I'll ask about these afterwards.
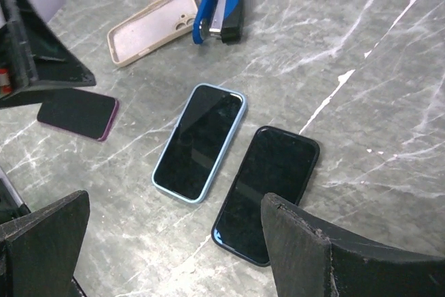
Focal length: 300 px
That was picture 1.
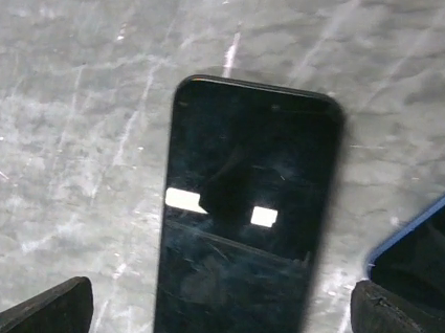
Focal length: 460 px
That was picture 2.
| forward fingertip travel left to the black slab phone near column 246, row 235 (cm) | 4.7 |
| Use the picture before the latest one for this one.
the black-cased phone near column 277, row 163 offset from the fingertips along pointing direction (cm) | 13.3 |
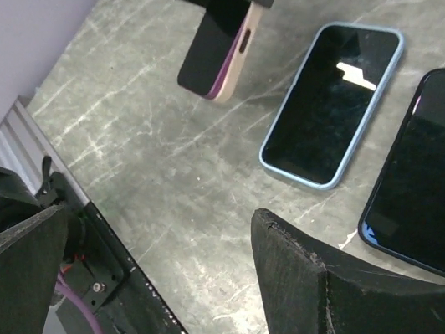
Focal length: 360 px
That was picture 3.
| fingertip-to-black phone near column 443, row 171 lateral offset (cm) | 20.5 to the right |
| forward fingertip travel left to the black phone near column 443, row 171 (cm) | 8.9 |
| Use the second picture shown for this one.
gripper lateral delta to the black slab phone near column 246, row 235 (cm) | 0.9 to the right |
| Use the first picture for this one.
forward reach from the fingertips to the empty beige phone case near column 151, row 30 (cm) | 37.2 |
